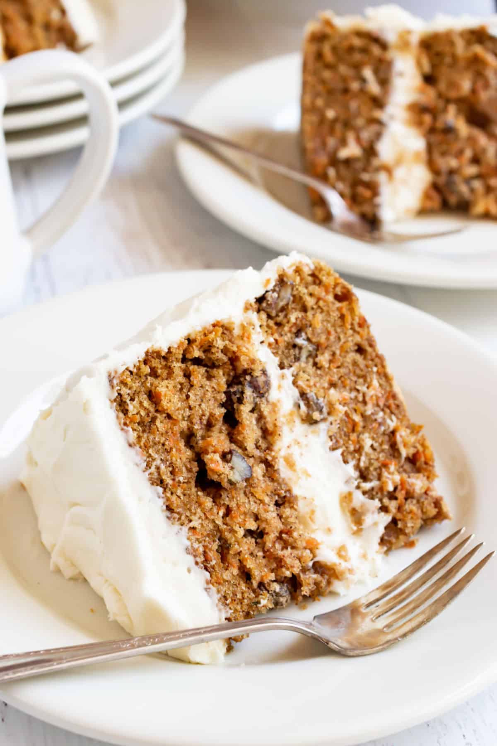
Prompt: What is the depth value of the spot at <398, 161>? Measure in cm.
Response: 55.1 cm

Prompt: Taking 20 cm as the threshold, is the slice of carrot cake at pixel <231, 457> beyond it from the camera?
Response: yes

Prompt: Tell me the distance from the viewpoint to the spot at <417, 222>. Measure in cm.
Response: 54.2 cm

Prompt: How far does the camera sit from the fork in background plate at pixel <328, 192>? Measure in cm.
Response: 53.2 cm

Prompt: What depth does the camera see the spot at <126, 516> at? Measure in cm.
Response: 34.7 cm

